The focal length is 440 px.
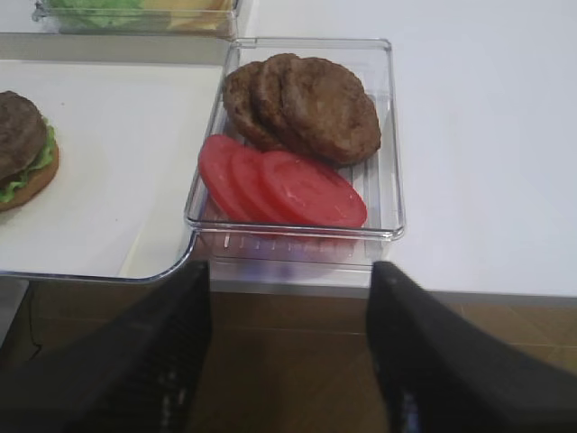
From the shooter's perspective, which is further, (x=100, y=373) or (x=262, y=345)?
(x=262, y=345)

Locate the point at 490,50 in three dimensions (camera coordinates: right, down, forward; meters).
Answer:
(0.192, -0.146, 0.426)

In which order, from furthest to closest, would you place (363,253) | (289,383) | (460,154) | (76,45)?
(289,383) > (76,45) > (460,154) > (363,253)

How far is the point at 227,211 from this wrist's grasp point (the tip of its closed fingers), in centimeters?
16.6

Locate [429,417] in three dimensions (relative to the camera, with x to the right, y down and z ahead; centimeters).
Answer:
(2.4, 3.7, 7.7)

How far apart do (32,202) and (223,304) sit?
2.690 ft

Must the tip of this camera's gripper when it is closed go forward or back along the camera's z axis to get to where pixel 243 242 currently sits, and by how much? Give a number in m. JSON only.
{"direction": "forward", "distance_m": 0.170}

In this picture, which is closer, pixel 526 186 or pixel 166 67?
pixel 526 186

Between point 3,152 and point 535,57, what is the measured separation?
18.04 inches

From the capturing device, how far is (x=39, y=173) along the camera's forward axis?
0.337 meters

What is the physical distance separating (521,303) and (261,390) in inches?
32.64

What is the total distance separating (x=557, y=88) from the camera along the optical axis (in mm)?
392

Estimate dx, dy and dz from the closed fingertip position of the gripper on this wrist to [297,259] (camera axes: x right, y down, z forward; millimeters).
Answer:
(4, 13, 173)

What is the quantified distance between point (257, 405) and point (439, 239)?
0.821 m

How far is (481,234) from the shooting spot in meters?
0.312

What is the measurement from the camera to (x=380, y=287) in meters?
0.108

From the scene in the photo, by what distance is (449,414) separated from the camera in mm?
68

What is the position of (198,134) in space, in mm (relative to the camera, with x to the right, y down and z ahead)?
(-78, -58, 373)

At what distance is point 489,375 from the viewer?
64 millimetres

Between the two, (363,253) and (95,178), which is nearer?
(363,253)

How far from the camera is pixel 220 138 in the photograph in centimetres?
31.2

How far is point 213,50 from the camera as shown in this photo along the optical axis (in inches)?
16.26

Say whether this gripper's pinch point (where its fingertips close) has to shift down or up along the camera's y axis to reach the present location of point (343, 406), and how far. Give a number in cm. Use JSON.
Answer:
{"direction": "down", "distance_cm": 42.6}

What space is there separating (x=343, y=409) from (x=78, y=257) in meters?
0.832

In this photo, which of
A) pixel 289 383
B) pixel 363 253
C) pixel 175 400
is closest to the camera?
pixel 175 400

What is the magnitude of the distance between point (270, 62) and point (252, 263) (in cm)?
14.8

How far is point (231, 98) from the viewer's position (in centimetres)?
32.9
